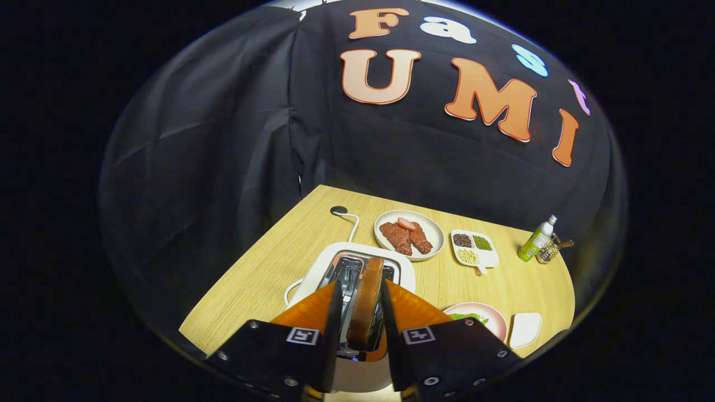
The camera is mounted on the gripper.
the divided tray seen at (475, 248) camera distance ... 0.45 m.
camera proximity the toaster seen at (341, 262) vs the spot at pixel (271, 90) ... The toaster seen at (341, 262).
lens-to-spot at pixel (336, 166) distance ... 0.84 m.
